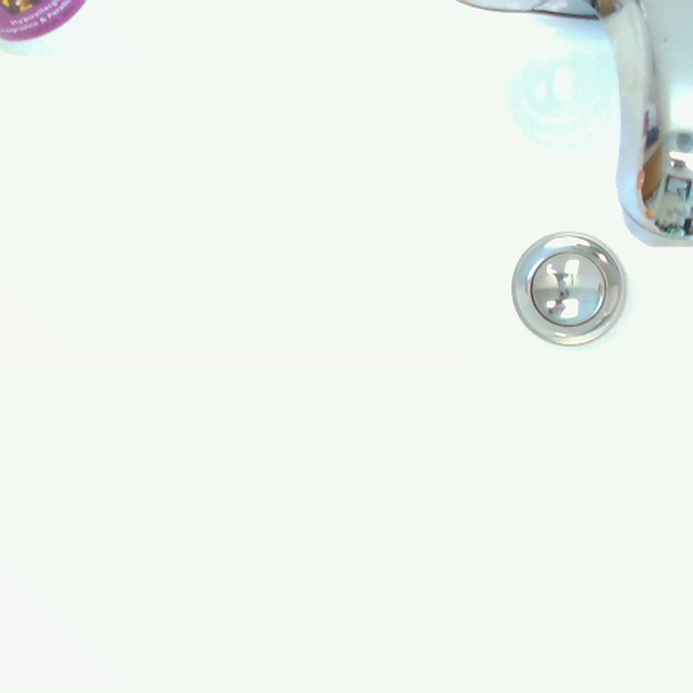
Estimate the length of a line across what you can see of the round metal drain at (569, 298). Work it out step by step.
True size ≈ 5.6 cm
Endpoints: (569, 232), (569, 345)
Size in the image = 345 - 232 = 113 px
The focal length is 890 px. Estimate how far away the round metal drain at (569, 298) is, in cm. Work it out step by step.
Depth = focal length × true size / size in the image = 890 × 5.6 / 113 = 44.1 cm
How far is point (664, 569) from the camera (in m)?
0.436
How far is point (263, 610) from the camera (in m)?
0.445
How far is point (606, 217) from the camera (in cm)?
45.1
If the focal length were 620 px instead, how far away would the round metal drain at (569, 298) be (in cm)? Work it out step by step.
Depth = focal length × true size / size in the image = 620 × 5.6 / 113 = 30.7 cm
